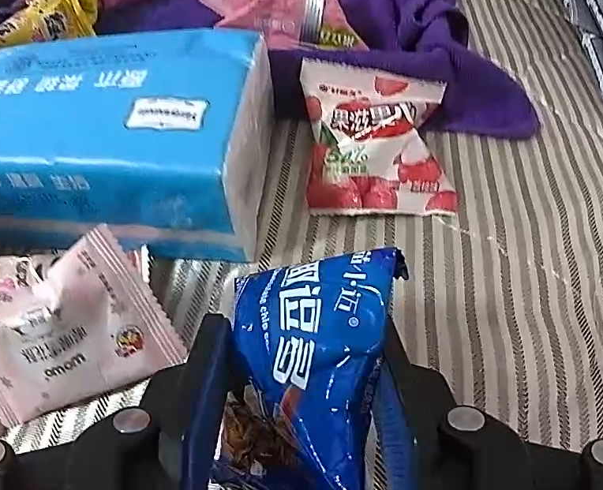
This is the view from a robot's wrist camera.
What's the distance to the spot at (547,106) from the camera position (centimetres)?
Depth: 24.3 cm.

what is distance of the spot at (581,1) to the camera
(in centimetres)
About 25.9 cm.

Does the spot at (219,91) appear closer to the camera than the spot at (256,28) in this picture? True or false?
True.

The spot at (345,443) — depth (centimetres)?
That's 9.0 cm.

